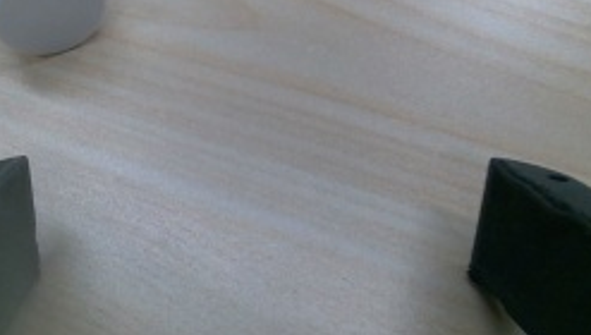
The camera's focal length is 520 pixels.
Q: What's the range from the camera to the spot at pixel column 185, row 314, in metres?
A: 0.097 m
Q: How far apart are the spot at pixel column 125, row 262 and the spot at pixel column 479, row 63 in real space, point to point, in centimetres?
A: 9.6 cm
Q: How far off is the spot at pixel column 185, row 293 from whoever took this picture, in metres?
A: 0.099 m
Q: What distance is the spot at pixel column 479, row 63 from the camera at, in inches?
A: 5.3 in
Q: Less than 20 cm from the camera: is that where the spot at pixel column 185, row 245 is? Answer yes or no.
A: yes
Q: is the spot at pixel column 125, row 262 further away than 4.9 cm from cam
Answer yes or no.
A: yes
